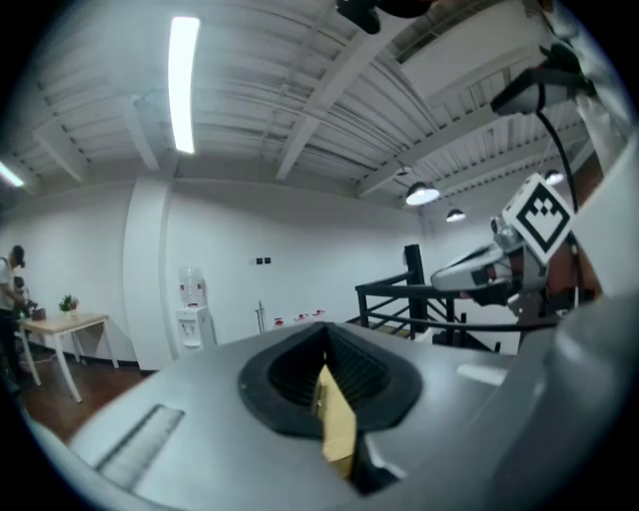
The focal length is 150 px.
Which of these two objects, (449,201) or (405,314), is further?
(449,201)

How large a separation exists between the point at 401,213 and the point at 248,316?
450.8 centimetres

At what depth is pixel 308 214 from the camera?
239.2cm

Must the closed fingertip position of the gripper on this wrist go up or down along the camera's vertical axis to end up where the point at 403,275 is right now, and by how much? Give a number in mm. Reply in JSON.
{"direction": "down", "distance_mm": 200}

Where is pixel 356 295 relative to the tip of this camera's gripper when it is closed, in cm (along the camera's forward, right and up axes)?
(256.2, 70.2, -75.8)

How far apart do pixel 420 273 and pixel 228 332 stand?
8.172ft

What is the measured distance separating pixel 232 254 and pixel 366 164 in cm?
258.6

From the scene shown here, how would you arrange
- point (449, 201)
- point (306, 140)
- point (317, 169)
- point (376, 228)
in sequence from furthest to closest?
1. point (449, 201)
2. point (376, 228)
3. point (317, 169)
4. point (306, 140)

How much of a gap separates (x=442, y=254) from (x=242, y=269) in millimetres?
5946

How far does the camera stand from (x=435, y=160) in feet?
7.152

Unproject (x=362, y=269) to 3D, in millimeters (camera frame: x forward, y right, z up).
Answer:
(2840, 863, -345)

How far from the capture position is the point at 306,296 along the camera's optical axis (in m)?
2.175

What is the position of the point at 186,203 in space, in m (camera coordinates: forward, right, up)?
(1.482, -1.677, 0.625)

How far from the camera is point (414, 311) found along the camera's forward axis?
154.1 centimetres

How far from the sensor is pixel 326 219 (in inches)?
101.21

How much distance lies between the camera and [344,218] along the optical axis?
2784 mm

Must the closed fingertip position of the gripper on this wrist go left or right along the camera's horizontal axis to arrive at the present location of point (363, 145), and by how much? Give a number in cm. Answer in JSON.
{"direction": "right", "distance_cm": 66.1}

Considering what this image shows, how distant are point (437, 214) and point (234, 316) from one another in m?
6.068

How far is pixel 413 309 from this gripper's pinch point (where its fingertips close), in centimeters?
192.3

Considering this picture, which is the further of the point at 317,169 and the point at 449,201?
the point at 449,201

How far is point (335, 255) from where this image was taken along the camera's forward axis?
2.558m

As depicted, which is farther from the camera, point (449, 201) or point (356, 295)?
point (449, 201)

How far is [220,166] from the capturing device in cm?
168.7

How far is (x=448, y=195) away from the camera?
3.748 metres

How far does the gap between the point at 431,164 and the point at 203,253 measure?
4147 millimetres

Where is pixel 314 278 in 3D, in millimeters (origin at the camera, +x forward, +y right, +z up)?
(2288, -72, -413)

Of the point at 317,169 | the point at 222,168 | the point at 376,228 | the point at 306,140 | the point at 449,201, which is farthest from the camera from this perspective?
the point at 449,201
